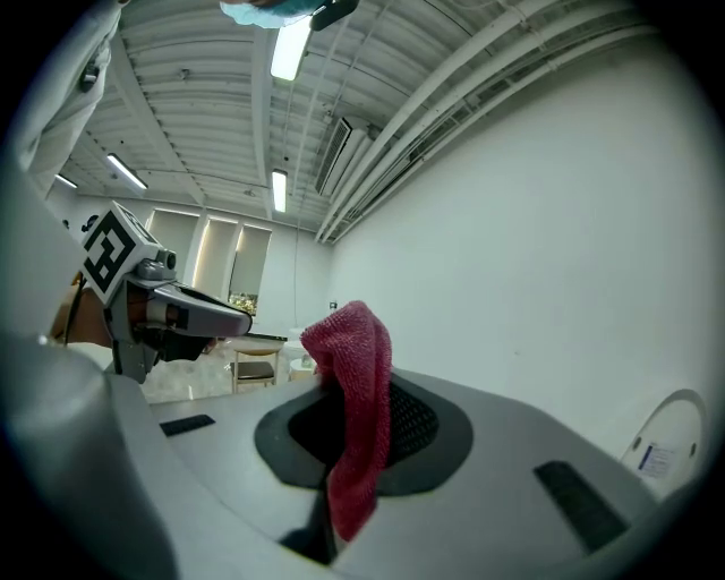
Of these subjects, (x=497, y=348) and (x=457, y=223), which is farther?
(x=457, y=223)

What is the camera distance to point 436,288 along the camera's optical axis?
111.7 cm

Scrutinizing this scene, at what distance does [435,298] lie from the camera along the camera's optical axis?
3.648 feet

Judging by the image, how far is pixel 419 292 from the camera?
1265 mm

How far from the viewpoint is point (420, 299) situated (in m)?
1.239

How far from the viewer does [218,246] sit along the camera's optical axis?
3204 mm

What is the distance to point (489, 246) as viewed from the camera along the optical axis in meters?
0.809

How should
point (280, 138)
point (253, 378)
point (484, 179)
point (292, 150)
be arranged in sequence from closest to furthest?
1. point (484, 179)
2. point (253, 378)
3. point (280, 138)
4. point (292, 150)

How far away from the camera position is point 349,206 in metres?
2.426

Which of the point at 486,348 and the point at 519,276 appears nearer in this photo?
the point at 519,276

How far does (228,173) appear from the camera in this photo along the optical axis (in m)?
2.083

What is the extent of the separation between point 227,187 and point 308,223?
1.975 meters

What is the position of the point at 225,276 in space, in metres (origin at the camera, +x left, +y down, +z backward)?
(3.178, -0.144, -3.217)

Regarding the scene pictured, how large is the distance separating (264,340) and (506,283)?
13.968 ft

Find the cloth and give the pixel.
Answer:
(354, 408)

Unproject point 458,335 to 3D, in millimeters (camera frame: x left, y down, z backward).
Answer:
(-523, 302, -891)

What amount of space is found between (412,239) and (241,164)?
8.961 feet

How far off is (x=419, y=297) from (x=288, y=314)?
10.997 feet
